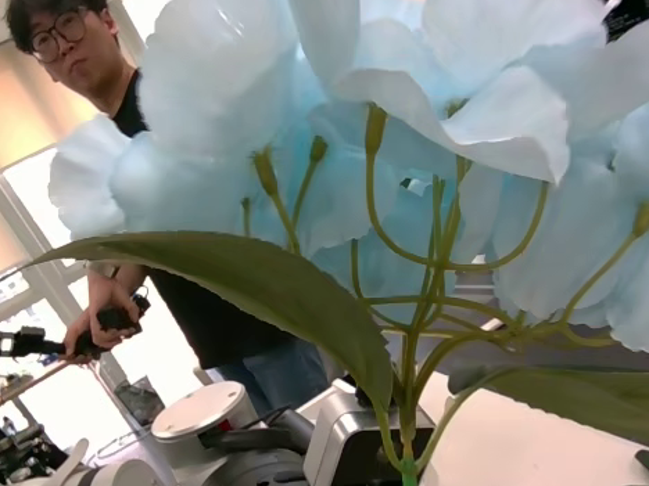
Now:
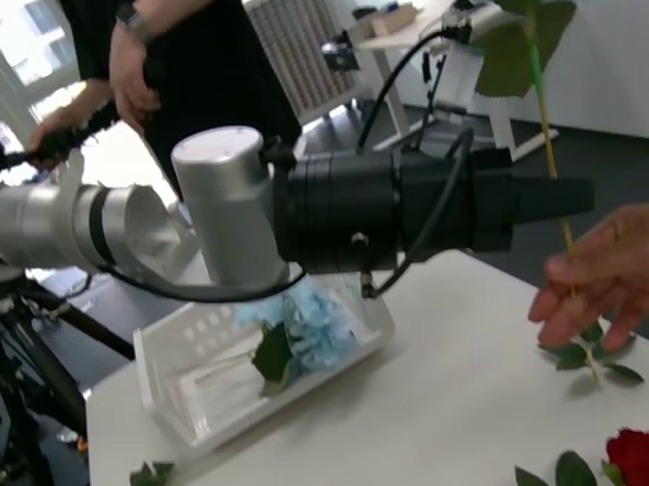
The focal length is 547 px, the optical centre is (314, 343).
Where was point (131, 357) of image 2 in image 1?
out of view
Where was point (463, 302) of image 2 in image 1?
[512, 447]
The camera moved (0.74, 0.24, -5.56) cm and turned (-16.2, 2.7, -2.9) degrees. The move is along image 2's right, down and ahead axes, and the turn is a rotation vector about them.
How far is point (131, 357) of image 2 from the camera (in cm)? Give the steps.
Same point in image 1: out of view, so can't triangulate
Depth by eye ≈ 146.5 cm
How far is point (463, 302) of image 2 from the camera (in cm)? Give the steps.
Same point in image 1: (512, 447)
Lens distortion: small
Without the rotation = (512, 447) rotated by (16.2, -2.7, 2.9) degrees = (479, 300)
Shift in x = 479 - 463 = 16 px
Pixels from centre = 479 - 314 = 165 px
Depth = (focal length × move right - pixels from centre × move ahead) / shift = (547 × 0.74 - 165 × (-5.56)) / 16 = (404.78 - (-917.4)) / 16 = 1322.18 / 16 = 82.6 cm
